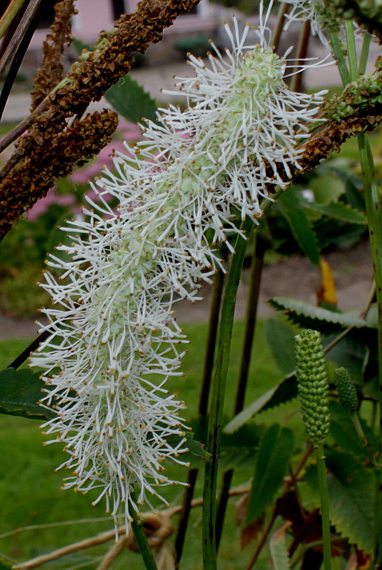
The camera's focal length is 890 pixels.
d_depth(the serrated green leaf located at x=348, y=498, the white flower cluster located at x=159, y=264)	84 millimeters
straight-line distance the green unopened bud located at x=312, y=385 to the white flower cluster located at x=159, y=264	48 millimeters
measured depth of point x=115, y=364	213 millimeters
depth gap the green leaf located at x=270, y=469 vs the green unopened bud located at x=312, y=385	87 millimeters
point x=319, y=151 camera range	210 millimeters
